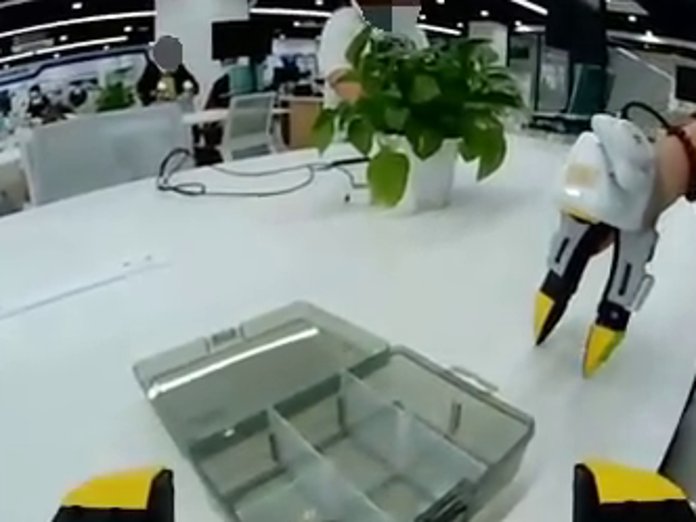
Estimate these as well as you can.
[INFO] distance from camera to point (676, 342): 35.9cm
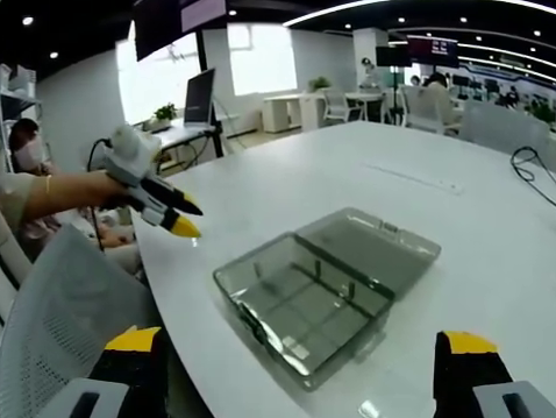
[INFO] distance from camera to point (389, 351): 19.0cm
